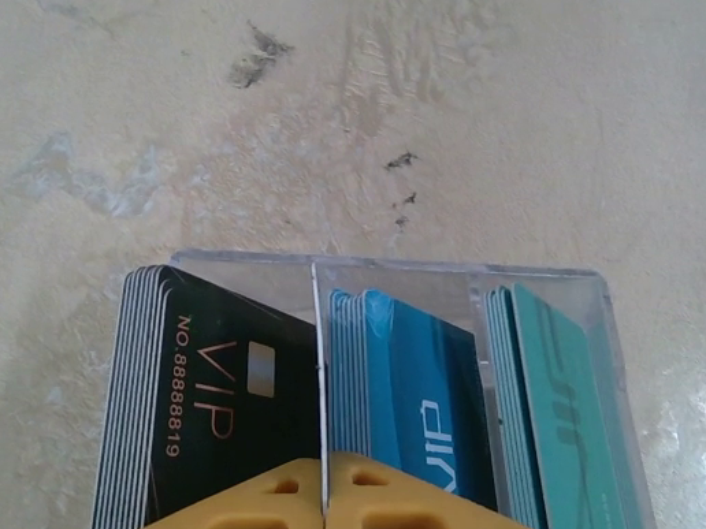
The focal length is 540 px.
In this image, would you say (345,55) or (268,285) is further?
(345,55)

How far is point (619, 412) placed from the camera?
6.05 inches

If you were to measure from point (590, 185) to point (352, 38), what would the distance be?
11.0 centimetres

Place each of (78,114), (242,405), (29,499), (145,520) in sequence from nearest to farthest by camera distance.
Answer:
(145,520)
(242,405)
(29,499)
(78,114)

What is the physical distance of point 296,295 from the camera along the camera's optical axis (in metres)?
0.175

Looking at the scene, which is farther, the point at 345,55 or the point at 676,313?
the point at 345,55

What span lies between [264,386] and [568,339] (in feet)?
0.260

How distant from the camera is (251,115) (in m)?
0.206

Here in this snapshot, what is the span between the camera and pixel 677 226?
7.50 inches

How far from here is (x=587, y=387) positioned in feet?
0.450

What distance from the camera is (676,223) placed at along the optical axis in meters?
0.191

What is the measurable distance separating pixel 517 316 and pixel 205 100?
0.149m

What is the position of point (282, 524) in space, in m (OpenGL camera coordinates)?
(-0.009, -0.034, -0.068)

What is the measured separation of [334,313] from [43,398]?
0.365 feet

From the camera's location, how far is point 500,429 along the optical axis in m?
0.113

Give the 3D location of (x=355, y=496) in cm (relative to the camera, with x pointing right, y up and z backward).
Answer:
(0.0, -3.3, -7.3)

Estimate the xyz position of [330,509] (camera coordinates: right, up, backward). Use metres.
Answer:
(-0.003, -0.033, -0.070)

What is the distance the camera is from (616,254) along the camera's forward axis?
0.186 meters

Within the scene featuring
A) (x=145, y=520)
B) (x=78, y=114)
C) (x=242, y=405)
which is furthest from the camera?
(x=78, y=114)

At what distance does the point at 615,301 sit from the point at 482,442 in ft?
0.291

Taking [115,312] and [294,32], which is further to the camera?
[294,32]

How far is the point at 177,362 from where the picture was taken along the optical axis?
9.0 cm

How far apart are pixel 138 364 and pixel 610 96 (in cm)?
20.2
